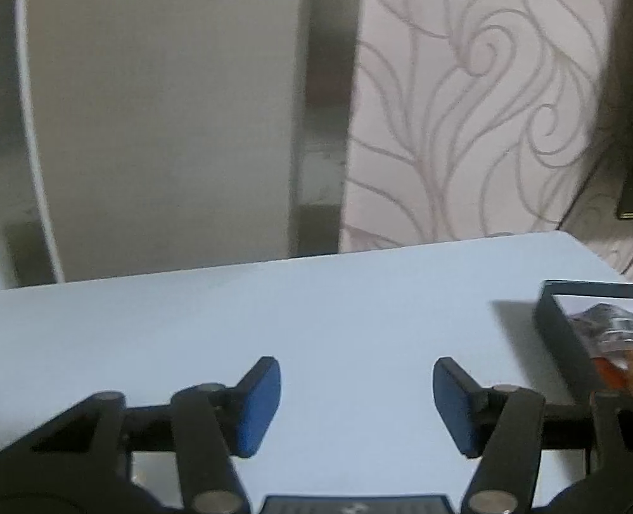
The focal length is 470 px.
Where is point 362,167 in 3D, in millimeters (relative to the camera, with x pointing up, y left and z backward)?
(109, -55, -561)

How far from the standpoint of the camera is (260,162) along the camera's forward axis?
0.472 metres

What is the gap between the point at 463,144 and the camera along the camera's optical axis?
0.577 m

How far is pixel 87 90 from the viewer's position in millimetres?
388

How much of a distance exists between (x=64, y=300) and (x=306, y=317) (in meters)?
0.217

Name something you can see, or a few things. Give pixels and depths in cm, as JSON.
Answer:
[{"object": "box", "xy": [565, 332], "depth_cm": 32.1}]

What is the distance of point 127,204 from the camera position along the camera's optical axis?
45.6cm

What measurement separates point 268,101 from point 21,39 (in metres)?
0.257

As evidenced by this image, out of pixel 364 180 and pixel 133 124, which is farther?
pixel 364 180

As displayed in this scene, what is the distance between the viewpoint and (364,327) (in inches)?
14.53

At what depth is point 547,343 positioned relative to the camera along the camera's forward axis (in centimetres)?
35.2

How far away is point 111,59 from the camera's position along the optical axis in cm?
37.9

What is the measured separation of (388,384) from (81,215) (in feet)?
1.147

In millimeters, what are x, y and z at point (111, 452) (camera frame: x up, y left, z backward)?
(-34, 37, -73)

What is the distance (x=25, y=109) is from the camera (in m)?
0.374

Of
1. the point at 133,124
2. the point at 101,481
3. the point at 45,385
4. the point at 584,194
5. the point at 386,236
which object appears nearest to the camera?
the point at 101,481

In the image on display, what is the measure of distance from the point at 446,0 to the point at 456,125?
0.529ft

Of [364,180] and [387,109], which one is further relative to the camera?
[364,180]
